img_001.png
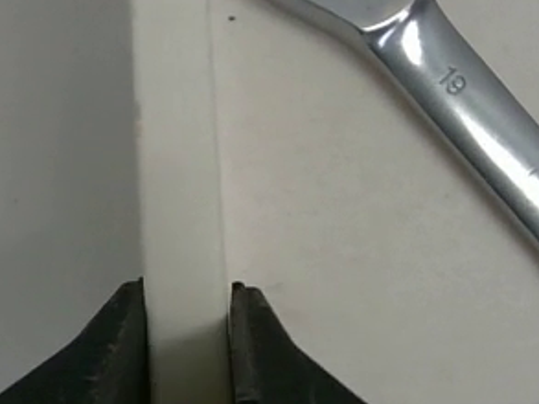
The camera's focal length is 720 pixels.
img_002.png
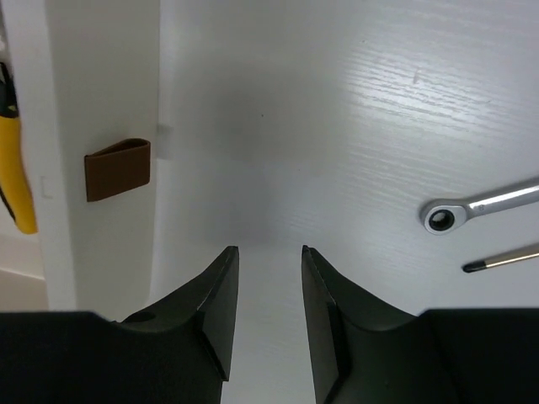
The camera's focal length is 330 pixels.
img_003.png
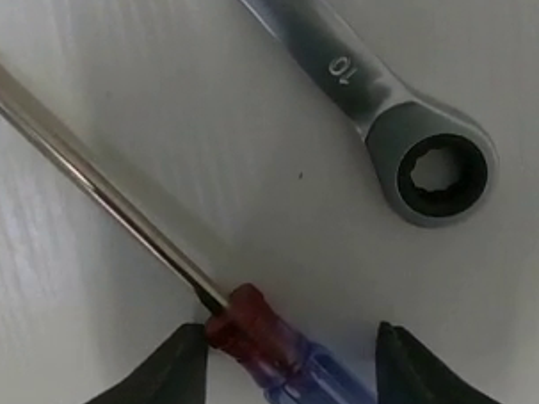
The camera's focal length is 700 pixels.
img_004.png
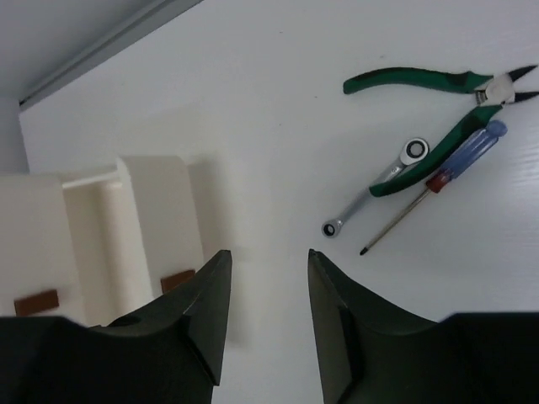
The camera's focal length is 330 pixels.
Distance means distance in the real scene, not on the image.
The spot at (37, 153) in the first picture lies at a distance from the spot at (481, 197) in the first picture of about 12 inches.
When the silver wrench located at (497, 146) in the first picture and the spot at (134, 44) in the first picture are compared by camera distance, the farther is the silver wrench located at (497, 146) in the first picture.
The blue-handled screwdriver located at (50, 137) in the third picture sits 5 inches from the camera.
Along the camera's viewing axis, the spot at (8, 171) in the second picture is 7 inches out.
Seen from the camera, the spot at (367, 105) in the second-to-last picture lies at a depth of 5 inches.
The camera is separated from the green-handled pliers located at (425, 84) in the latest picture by 11 inches.
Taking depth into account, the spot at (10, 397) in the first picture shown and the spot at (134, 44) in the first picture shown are 3 inches apart.
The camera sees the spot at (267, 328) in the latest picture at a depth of 17 inches.
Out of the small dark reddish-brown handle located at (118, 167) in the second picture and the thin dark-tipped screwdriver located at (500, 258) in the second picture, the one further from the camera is the thin dark-tipped screwdriver.
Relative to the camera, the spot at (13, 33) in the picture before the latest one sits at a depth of 5 inches.
